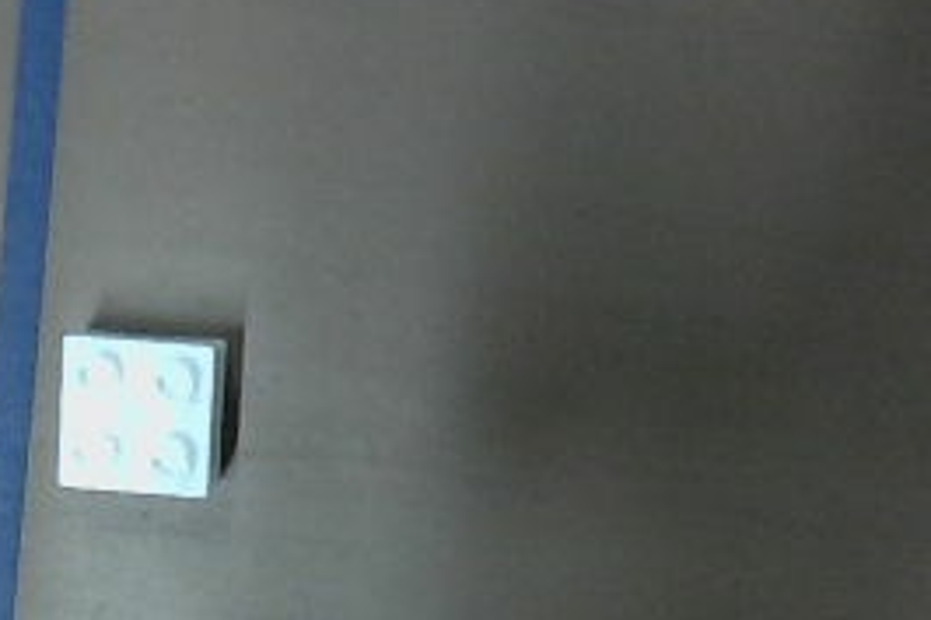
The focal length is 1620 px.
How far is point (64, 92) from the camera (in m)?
0.35
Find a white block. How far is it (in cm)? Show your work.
Position in the image: (145, 401)
Edge pixels: (59, 410), (220, 420)
Size in the image = √((220 - 59)² + (420 - 410)²) = 161 px
Actual size ≈ 3.4 cm
Distance from the camera = focal length · actual size / size in the image = 1620 · 3.4 / 161 = 34.2 cm
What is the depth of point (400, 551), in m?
0.36
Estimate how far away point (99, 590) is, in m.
0.36
